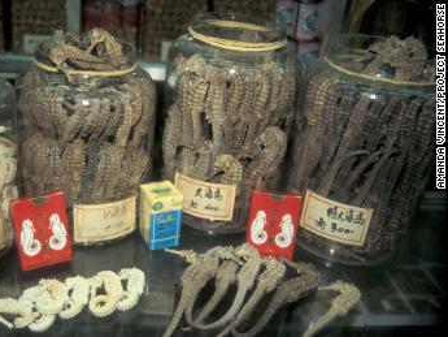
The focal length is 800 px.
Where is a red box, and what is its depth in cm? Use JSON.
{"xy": [42, 230], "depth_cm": 99.2}
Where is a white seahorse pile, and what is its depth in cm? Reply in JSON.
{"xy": [69, 299], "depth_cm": 97.3}
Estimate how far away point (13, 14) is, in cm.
133.3
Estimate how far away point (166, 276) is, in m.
1.038
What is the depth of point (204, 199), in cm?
105.7
